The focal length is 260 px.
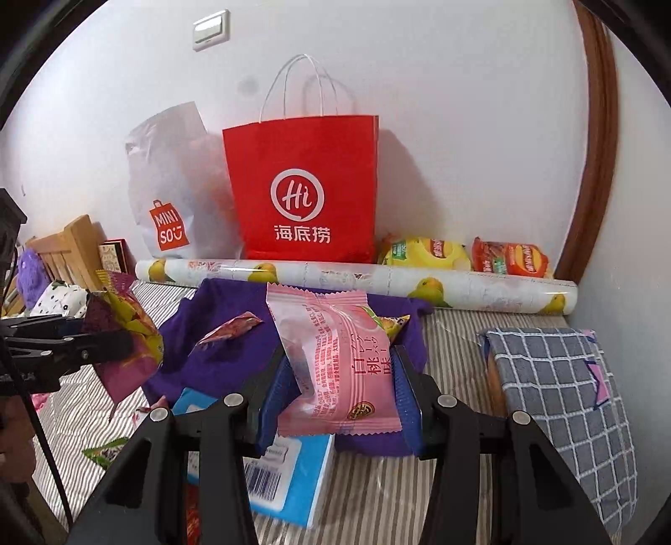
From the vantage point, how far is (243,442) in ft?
0.201

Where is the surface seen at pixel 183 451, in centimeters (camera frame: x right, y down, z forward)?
(-5.1, 5.4, 5.9)

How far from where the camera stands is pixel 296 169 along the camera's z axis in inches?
13.25

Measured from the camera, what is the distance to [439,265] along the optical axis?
1.361ft

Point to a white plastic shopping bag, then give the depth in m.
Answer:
(168, 189), 0.342 m

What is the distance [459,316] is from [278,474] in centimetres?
33.5

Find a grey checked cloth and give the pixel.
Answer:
(558, 403)

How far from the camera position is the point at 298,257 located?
1.415 ft

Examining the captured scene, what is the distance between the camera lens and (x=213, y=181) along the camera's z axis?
0.387 metres

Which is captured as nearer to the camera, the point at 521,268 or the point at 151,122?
the point at 151,122

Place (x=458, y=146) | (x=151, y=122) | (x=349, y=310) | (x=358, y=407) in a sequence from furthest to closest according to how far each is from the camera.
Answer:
(x=458, y=146) > (x=151, y=122) > (x=349, y=310) > (x=358, y=407)

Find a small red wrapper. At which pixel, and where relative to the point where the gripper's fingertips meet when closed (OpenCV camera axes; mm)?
[231, 329], offset (-151, 24, 197)

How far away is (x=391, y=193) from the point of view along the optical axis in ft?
1.493

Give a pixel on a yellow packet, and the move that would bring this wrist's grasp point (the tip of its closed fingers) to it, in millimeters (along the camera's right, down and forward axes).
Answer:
(424,254), offset (142, -90, 297)

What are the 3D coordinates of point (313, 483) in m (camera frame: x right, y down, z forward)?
(-0.021, 0.146, 0.148)

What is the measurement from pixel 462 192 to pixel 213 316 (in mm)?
490

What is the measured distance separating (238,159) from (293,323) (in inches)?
13.33

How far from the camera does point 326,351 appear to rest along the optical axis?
98 mm

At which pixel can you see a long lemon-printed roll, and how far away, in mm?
(357, 277), 367 mm

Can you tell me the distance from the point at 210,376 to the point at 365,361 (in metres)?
0.271

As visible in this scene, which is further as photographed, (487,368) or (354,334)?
(487,368)

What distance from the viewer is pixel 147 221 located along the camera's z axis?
40.5 centimetres

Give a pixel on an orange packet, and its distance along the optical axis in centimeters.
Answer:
(510,258), 41.4 centimeters
